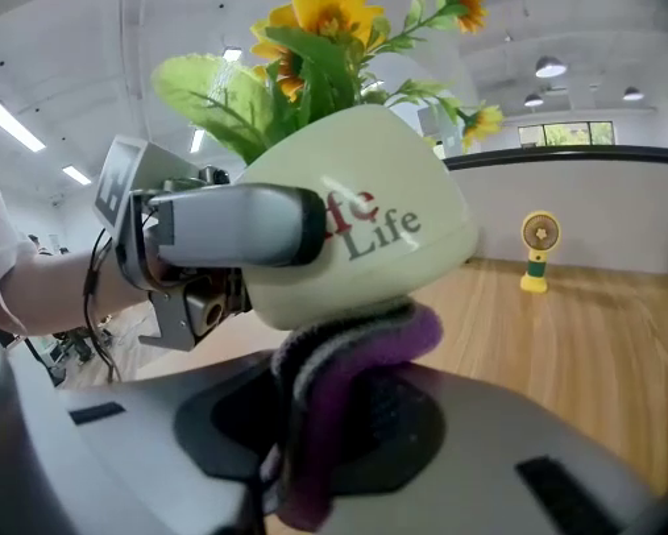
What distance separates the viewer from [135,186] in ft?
0.283

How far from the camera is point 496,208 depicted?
39.5 cm

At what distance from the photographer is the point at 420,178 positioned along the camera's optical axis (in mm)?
79

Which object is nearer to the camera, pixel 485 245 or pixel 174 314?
pixel 174 314

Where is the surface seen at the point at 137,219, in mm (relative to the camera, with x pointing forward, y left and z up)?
(88, 124, 28)

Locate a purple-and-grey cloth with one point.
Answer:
(344,370)

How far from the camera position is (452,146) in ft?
11.562

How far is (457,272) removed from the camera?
1.495ft

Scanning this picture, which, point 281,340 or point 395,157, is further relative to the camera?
point 281,340

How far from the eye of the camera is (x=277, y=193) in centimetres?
6.6

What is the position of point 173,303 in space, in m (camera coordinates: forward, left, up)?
(0.121, 0.119, -0.030)

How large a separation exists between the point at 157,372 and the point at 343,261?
1.678 ft

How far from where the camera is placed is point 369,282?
8.3 cm

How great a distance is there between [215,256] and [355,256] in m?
0.060

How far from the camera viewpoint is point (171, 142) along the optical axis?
3.168 metres

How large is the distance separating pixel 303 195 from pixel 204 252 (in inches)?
2.01

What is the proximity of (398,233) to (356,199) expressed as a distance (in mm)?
22

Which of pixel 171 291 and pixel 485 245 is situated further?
pixel 485 245
